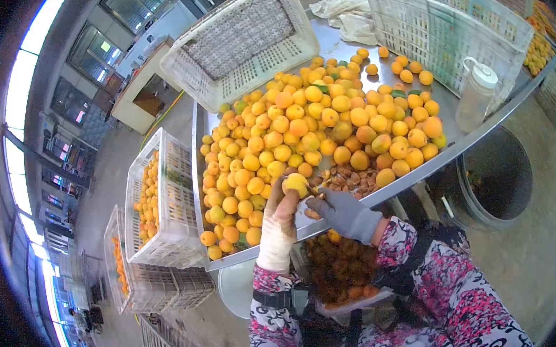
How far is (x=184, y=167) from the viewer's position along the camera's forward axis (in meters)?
0.764

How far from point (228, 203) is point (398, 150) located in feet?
1.399

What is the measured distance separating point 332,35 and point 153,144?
94.3 cm

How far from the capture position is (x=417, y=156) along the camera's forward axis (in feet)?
1.137

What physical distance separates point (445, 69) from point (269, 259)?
65.0 centimetres

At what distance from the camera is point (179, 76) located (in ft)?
1.957

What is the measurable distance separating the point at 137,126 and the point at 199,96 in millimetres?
1744

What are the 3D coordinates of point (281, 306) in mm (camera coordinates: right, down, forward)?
(0, 231, 287)

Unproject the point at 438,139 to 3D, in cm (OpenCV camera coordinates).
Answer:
(35.6, -7.7, 32.8)

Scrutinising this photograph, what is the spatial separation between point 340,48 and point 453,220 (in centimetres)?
75.3

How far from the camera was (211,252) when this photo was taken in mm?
483

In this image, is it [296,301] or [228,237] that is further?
[228,237]

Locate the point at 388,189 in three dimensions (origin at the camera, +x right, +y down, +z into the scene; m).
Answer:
(0.218, 0.034, 0.345)

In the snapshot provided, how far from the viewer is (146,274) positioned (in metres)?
0.632

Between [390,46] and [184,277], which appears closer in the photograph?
[390,46]

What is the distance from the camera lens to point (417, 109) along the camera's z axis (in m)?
0.374

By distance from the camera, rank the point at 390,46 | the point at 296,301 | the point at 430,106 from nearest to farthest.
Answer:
the point at 296,301 < the point at 430,106 < the point at 390,46

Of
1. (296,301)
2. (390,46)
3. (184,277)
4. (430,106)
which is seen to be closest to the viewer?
(296,301)

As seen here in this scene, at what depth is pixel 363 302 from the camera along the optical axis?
390 mm

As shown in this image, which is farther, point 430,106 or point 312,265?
point 312,265

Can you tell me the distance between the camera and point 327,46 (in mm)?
662

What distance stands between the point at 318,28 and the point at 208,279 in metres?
1.414

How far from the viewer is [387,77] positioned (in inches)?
20.96
